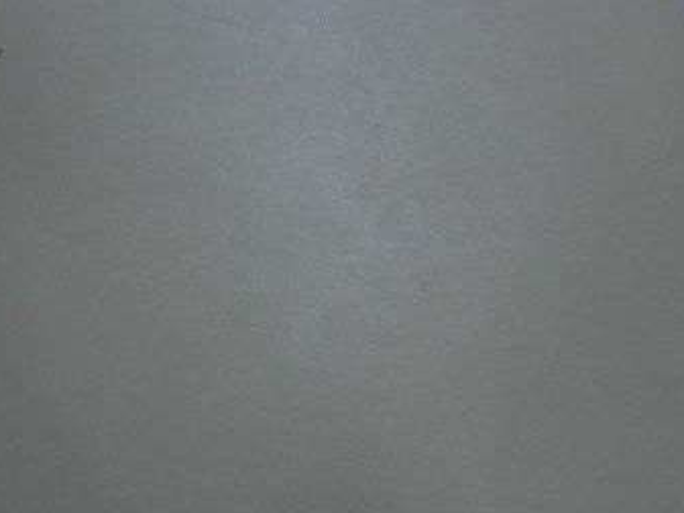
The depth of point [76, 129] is 0.277 meters.
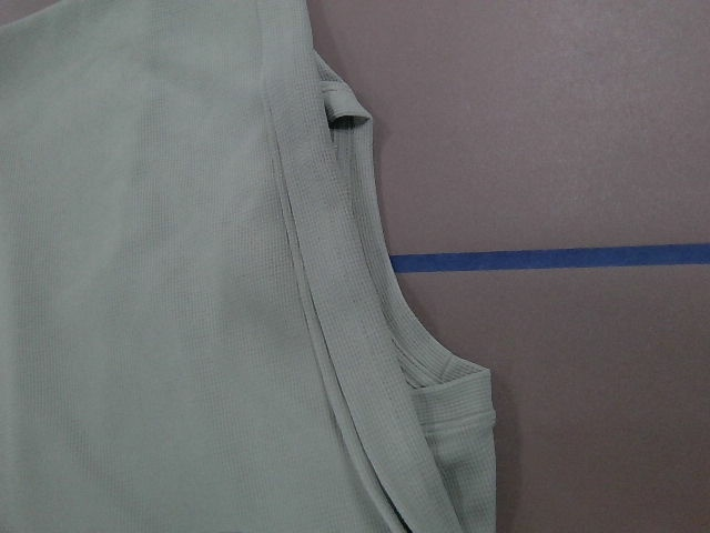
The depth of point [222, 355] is 0.293 meters.
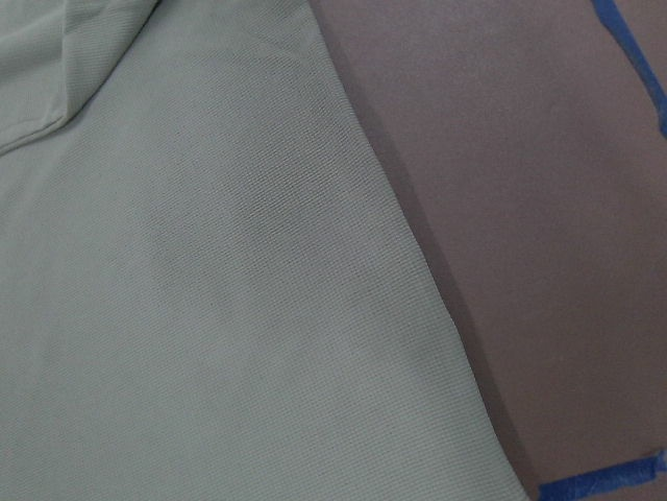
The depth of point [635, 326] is 0.224 meters.
